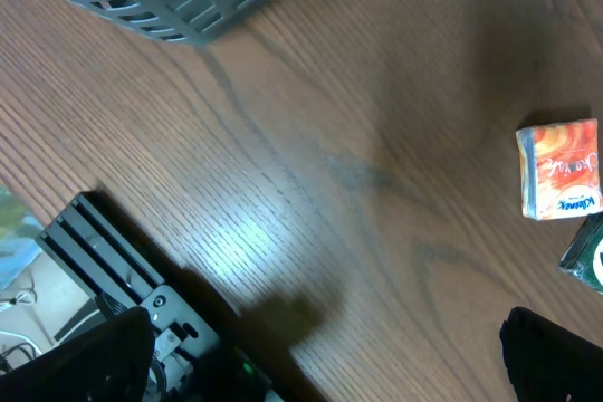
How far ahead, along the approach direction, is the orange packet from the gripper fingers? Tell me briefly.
Looks like 0.192 meters.
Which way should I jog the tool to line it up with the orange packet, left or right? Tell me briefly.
Right, that's it.
